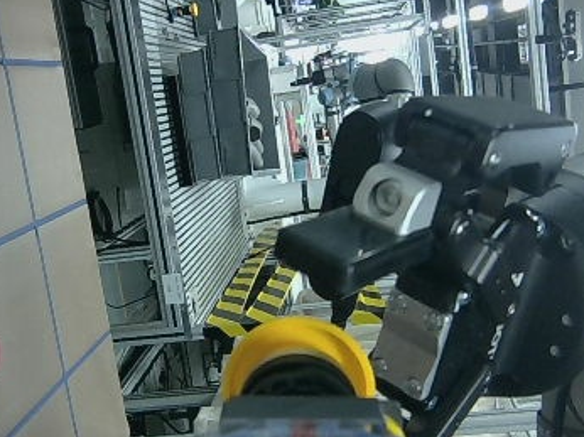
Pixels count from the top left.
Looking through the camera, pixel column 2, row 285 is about 101.3 cm away.
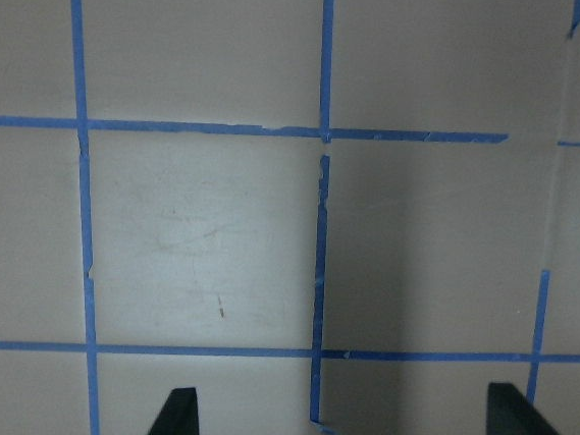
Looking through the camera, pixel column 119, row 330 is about 51.2 cm away.
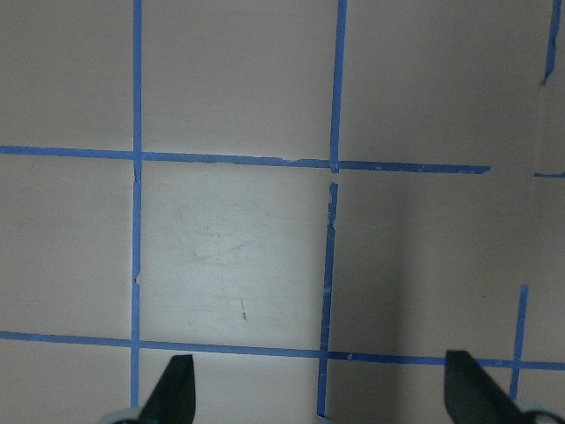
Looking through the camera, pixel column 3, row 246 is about 51.7 cm away.
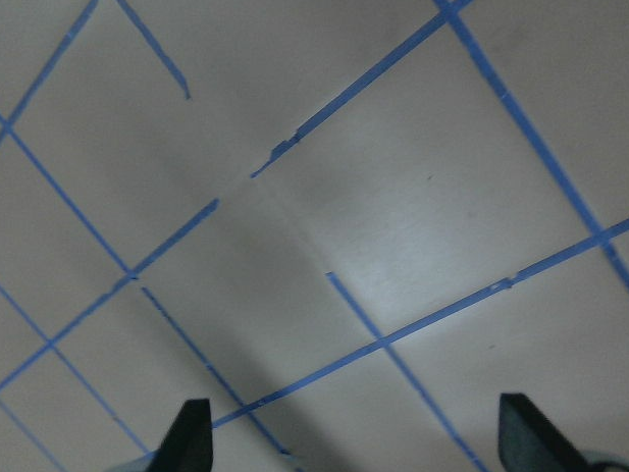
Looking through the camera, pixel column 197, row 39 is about 46.5 cm away.
